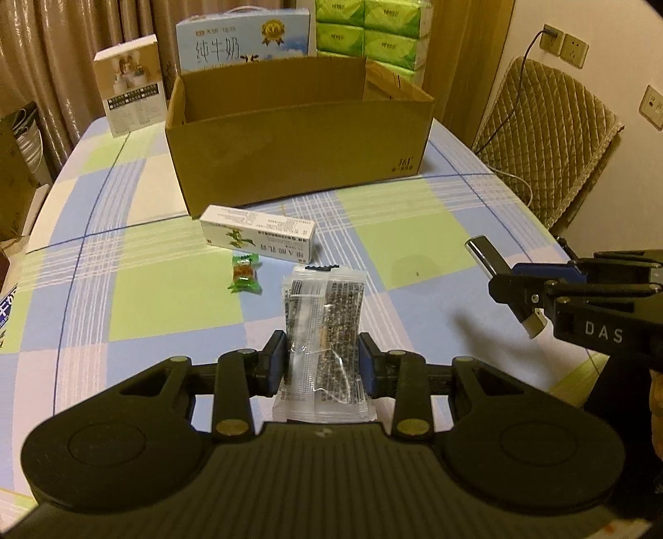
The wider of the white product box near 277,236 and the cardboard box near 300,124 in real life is the cardboard box.
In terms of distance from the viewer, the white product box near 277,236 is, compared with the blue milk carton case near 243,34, closer.
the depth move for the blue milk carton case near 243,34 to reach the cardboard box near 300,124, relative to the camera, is closer
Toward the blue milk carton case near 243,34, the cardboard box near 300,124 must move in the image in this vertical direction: up.
